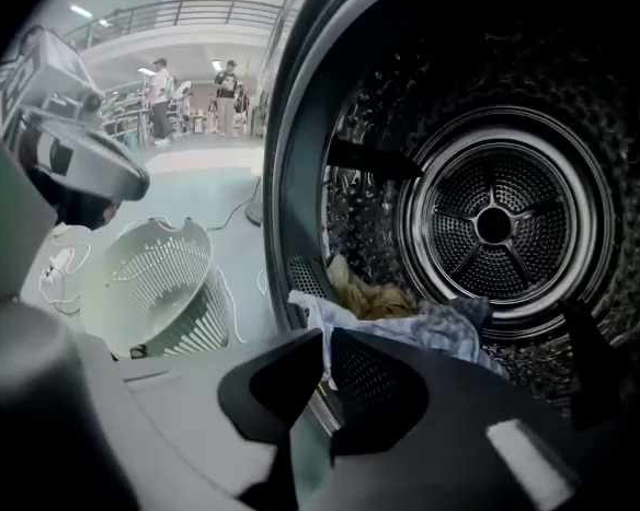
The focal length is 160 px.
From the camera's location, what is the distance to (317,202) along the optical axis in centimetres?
26.3

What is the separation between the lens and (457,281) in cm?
39.2

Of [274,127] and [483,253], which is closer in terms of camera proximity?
[274,127]

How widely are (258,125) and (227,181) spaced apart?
2.822 m

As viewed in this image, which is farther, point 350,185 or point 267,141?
point 350,185

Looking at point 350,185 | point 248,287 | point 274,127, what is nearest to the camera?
point 274,127

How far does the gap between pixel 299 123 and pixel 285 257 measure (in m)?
0.193

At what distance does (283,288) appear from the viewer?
26.5 centimetres

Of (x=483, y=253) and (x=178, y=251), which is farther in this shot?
(x=178, y=251)

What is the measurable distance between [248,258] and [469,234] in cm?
82.2

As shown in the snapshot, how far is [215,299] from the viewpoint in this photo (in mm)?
337

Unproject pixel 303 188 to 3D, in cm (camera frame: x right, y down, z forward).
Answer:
(-2.6, -9.9, 23.4)

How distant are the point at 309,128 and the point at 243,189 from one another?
1221 millimetres

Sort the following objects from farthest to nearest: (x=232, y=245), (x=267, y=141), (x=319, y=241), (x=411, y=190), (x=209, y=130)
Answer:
(x=209, y=130)
(x=232, y=245)
(x=411, y=190)
(x=319, y=241)
(x=267, y=141)

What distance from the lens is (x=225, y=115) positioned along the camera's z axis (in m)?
2.463

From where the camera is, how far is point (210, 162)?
4.956 ft

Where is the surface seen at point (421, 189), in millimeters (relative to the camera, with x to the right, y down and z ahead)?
(305, -199, 427)

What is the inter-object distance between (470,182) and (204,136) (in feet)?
14.119

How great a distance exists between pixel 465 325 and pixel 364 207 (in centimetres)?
35.6

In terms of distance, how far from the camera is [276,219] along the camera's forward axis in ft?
0.817

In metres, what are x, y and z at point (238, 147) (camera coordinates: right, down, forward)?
(-1.316, -1.694, 2.196)

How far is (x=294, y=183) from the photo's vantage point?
0.223 m

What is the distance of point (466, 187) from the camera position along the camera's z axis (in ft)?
1.088
